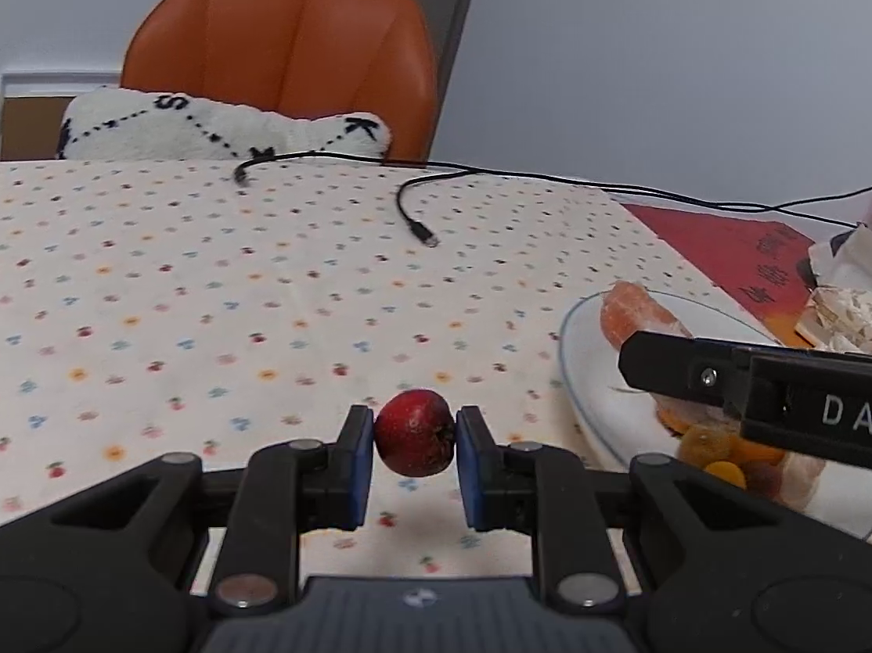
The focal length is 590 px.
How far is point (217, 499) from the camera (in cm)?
9.2
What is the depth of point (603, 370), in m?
0.308
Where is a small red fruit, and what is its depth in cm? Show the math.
Pixel: (416, 421)
Opposite edges: (414, 389), (414, 476)
Size in the image = 476 - 389 = 87 px
True size ≈ 2.4 cm
Depth = focal length · true size / size in the image = 590 · 2.4 / 87 = 16.3 cm
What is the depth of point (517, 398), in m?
0.295
